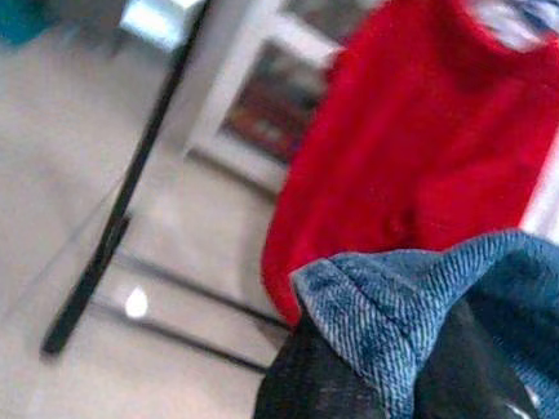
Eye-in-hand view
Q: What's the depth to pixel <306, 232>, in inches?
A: 34.9
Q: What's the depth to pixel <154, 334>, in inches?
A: 37.4
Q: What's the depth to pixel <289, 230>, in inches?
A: 35.9
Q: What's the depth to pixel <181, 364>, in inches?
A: 36.6
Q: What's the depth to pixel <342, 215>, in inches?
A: 33.2
